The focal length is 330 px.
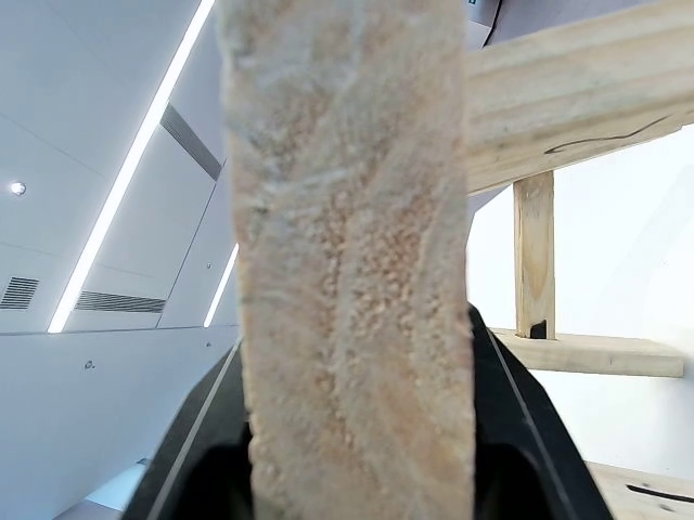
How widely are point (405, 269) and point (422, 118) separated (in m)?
0.03

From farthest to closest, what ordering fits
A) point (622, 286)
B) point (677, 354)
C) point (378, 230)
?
1. point (622, 286)
2. point (677, 354)
3. point (378, 230)

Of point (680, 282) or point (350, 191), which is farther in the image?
point (680, 282)

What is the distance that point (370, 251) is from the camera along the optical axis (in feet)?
0.20

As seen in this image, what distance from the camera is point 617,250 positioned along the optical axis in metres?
0.33

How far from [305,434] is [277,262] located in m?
0.03

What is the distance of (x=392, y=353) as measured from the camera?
0.06 m

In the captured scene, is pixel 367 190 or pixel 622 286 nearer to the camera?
pixel 367 190

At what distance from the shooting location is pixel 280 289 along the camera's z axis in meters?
0.06

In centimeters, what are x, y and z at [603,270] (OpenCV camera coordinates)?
(24.8, -0.5, 34.0)

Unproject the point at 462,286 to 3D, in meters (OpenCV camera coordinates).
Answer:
(0.019, 0.002, 0.061)

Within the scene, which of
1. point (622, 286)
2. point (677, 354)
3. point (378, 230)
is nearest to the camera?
point (378, 230)

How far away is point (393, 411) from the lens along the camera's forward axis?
61mm

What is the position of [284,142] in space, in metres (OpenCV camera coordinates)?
(-0.014, -0.024, 0.060)

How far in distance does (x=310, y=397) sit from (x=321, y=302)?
0.058 ft

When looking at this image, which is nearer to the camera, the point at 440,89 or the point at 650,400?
the point at 440,89

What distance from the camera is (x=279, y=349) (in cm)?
6.0

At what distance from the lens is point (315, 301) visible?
0.06 m

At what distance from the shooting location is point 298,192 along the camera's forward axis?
0.06 metres

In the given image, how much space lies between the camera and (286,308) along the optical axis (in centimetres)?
6.0

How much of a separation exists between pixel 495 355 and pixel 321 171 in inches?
2.08
